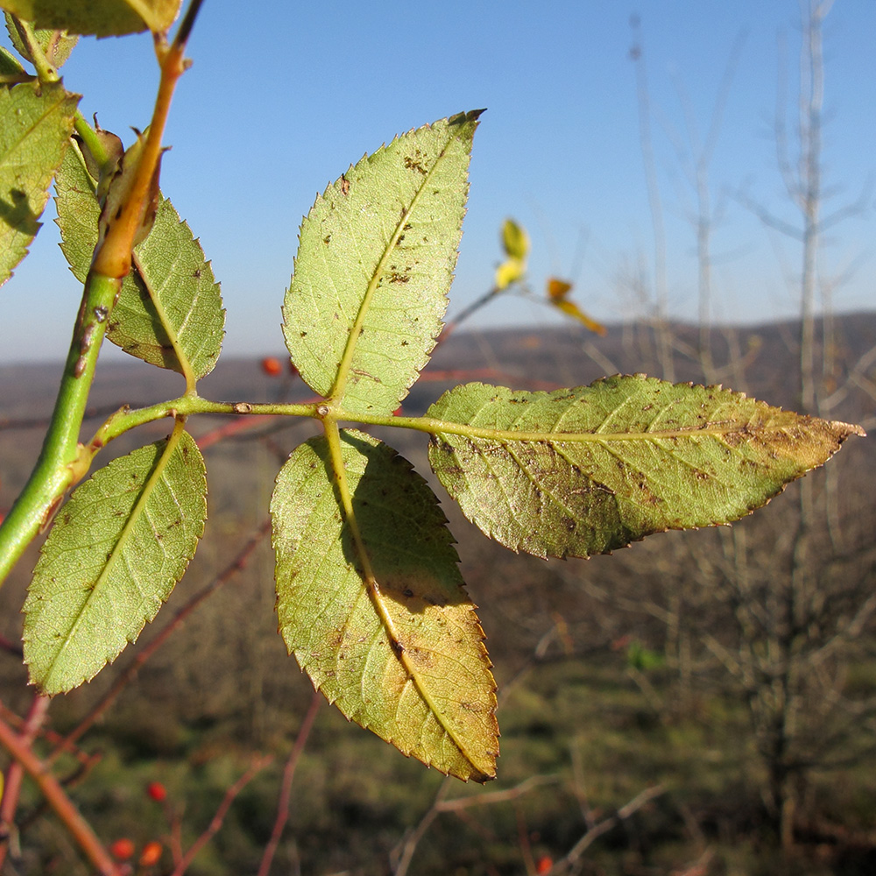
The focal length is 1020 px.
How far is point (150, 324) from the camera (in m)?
0.088
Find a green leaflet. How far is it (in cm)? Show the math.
Pixel: (617, 460)
Endpoints: (434, 467), (862, 432)
Size in pixels = sqrt((862 - 434)^2 + (467 - 432)^2) = 429 px
True size ≈ 3.5 cm
Distance = focal length * true size / size in pixels = 1020 * 3.5 / 429 = 8.3 cm
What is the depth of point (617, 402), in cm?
8.6
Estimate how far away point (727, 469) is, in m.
0.082
